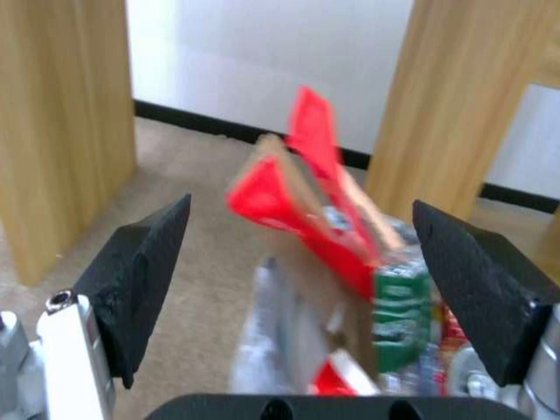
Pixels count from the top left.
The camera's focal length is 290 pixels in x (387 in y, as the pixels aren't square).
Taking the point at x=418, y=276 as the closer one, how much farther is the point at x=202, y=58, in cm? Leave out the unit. 83.0
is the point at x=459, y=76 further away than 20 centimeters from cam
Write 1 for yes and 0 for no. 1
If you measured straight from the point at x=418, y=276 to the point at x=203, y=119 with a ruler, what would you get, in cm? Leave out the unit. 103.3
